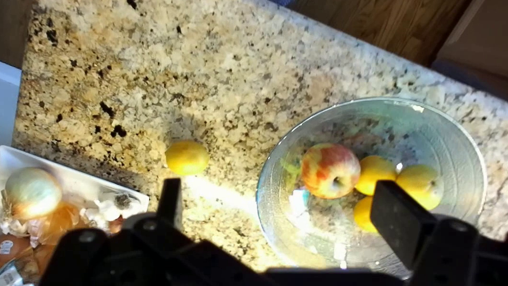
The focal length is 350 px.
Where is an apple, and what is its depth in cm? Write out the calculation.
Location: (331, 164)
Opposite edges: (301, 170), (360, 170)
Size in the image = 360 − 301 = 59 px
Physical size ≈ 8.1 cm
Depth = focal length × physical size / size in the image = 350 × 8.1 / 59 = 48.1 cm
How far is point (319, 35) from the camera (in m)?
0.498
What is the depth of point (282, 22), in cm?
49.7
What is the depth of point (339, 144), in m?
0.509
